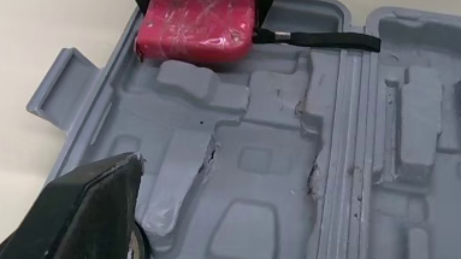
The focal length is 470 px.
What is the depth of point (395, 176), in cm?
21.4
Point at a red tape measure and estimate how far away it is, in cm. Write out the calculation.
Pixel: (195, 12)
Opposite edges: (148, 6), (255, 16)
Span in pixels = √((255 − 148)² + (16 − 6)²) = 107 px
Physical span ≈ 5.7 cm
Depth = focal length × physical span / span in pixels = 470 × 5.7 / 107 = 25.0 cm
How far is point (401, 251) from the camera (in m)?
0.20
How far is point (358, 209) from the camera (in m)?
0.20
